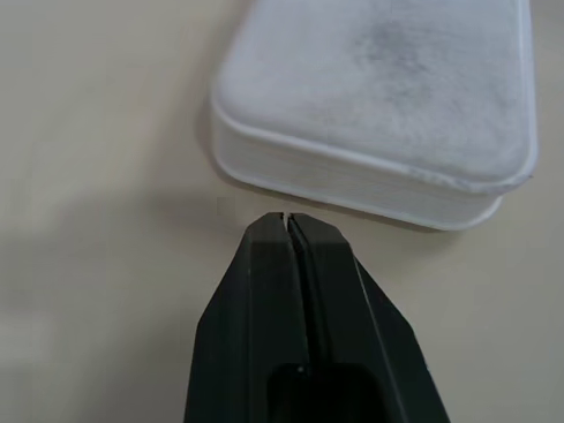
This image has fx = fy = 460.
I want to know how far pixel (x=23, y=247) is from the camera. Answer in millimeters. roughly 120 mm
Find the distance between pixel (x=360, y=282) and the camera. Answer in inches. roughly 3 in
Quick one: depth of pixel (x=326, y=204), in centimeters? roughly 14 cm
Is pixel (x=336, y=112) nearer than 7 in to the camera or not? yes
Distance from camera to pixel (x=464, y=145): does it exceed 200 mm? no
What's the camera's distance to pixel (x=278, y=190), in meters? roughly 0.13 m
